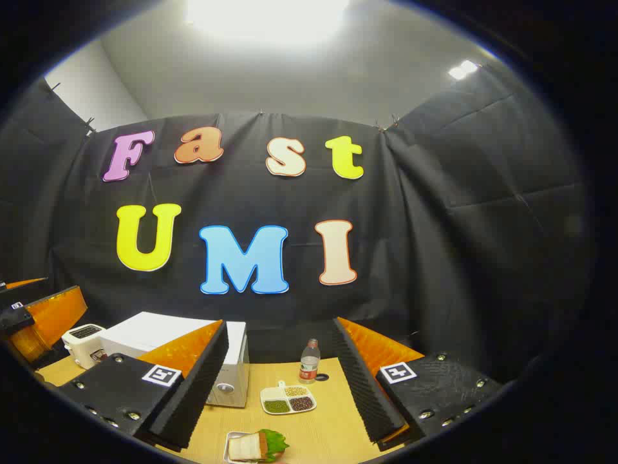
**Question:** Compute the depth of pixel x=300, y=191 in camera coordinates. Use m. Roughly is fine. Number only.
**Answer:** 0.87

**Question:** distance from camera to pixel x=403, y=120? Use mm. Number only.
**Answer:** 904

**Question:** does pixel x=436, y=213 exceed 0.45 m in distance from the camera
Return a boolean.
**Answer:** true

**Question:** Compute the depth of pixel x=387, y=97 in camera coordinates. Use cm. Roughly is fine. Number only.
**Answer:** 166

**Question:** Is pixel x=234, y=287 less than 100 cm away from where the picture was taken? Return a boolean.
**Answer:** true

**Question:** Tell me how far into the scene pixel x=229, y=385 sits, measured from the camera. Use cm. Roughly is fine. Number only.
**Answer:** 34

